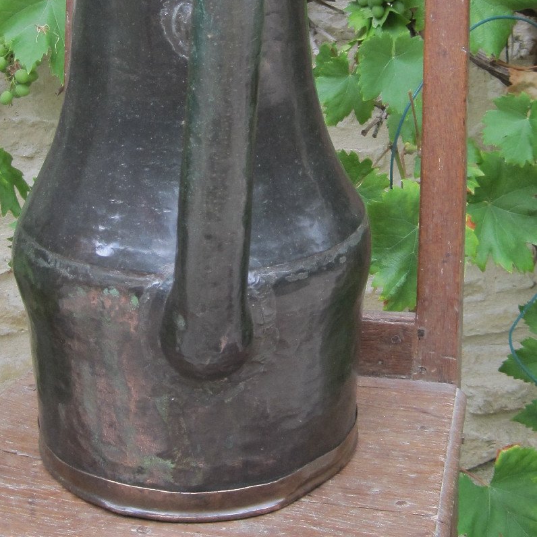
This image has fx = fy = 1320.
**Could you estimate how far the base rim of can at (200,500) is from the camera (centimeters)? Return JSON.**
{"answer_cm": 87.9}

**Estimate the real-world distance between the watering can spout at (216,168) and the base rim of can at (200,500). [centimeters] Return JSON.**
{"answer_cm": 24.0}

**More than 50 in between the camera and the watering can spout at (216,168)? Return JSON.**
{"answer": false}

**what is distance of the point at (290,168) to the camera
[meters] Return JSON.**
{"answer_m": 0.894}

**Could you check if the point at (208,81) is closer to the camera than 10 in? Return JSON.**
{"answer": false}

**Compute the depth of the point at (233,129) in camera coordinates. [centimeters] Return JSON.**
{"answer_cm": 79.1}

